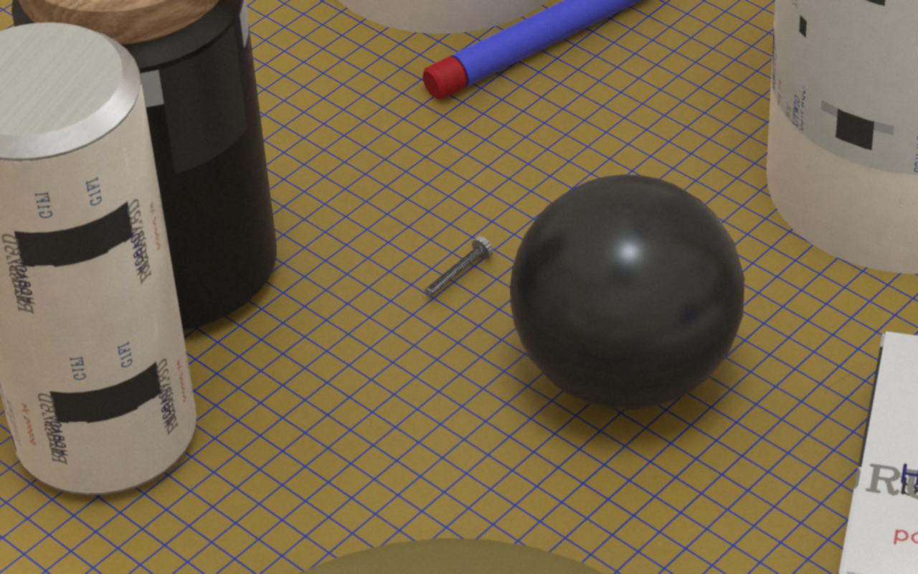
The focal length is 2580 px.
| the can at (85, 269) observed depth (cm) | 66.7 |
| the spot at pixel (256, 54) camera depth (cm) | 87.1 |
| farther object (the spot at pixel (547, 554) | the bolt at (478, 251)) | bolt at (478, 251) |
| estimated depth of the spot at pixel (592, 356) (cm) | 70.7 |
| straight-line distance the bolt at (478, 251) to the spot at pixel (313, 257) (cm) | 5.2 |
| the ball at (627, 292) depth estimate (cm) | 70.0 |
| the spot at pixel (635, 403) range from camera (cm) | 72.2 |
